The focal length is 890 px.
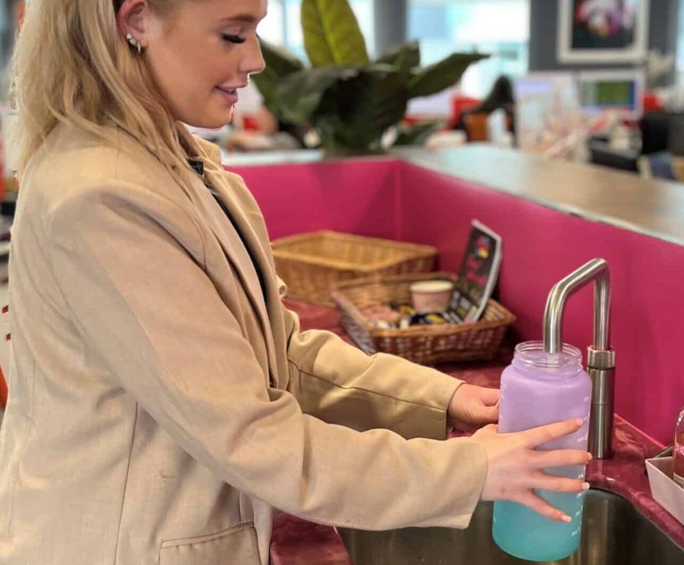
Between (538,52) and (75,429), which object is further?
(538,52)

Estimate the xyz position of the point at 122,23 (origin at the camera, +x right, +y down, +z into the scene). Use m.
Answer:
(-0.21, -0.25, 0.86)

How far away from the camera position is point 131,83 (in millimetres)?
869

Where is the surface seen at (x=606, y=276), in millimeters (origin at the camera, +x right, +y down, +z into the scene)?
(355, -8, 1172)

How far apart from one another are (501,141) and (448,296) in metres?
4.10

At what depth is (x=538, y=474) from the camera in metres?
0.91

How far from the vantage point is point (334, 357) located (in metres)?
1.25

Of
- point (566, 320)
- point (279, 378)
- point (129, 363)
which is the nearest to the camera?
point (129, 363)

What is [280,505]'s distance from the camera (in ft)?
2.84

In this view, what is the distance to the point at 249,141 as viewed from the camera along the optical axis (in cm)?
585

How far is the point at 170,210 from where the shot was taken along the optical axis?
2.78 ft

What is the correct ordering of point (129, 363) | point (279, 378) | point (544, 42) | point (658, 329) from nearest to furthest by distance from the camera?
point (129, 363) → point (279, 378) → point (658, 329) → point (544, 42)

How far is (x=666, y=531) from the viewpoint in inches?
43.4

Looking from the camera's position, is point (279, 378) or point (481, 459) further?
point (279, 378)

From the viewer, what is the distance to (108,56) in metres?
0.85

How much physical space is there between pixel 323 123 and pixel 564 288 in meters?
1.82

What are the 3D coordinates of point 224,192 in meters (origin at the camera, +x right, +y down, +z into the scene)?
(-0.13, -0.10, 1.02)

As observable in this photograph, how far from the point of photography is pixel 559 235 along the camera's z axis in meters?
1.60

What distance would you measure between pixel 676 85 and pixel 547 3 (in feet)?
5.97

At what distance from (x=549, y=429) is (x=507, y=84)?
7.46 m

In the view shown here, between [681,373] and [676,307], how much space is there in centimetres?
10

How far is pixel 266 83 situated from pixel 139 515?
2020mm

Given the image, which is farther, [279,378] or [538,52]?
[538,52]
